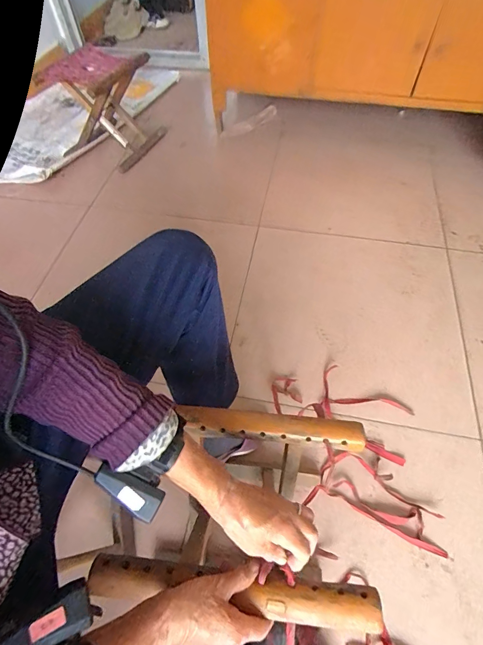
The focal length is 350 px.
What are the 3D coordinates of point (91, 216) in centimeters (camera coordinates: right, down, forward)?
(-54.7, -38.4, 126.8)

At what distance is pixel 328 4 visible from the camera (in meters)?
1.054

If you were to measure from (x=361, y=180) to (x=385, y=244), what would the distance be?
272mm

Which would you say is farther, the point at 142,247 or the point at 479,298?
the point at 479,298

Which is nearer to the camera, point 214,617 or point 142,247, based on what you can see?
point 214,617

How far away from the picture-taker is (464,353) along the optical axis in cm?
89.5

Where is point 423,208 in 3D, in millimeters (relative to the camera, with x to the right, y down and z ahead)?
(612, -383, 1171)

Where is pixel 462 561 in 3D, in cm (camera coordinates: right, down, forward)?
(41.4, 44.7, 65.3)

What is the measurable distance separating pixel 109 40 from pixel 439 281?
88.16 inches

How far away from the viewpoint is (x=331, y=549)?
26.01 inches

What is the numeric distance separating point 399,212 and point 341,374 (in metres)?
0.625

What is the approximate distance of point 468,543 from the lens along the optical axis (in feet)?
2.191

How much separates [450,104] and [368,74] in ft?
1.000

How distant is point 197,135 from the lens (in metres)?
1.503

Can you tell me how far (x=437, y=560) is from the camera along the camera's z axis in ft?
2.150

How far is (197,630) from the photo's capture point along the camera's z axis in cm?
31.7

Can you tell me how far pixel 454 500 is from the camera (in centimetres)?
70.9

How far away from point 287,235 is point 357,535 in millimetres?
817

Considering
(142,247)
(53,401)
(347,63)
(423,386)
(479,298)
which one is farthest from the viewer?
(347,63)

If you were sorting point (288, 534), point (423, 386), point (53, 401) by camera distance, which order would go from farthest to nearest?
point (423, 386) → point (288, 534) → point (53, 401)

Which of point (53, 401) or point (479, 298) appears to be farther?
point (479, 298)

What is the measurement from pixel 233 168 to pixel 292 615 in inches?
56.06

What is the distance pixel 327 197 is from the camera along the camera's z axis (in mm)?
1208
